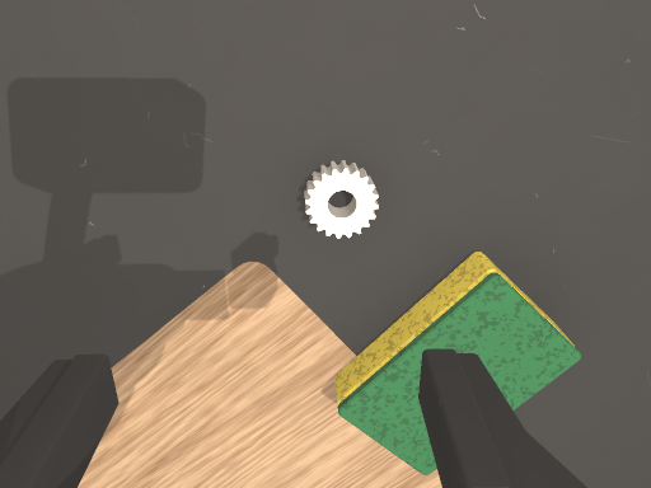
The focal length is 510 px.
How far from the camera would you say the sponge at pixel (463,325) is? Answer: I'd say 10.2 inches.
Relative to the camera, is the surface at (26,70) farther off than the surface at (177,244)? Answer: No.
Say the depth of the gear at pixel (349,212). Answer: The gear at pixel (349,212) sits about 10.0 inches away.
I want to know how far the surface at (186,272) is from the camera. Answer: 10.9 inches or so.
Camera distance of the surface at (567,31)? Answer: About 9.3 inches from the camera.
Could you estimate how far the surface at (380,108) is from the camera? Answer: About 9.7 inches.
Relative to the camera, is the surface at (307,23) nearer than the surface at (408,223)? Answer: Yes.
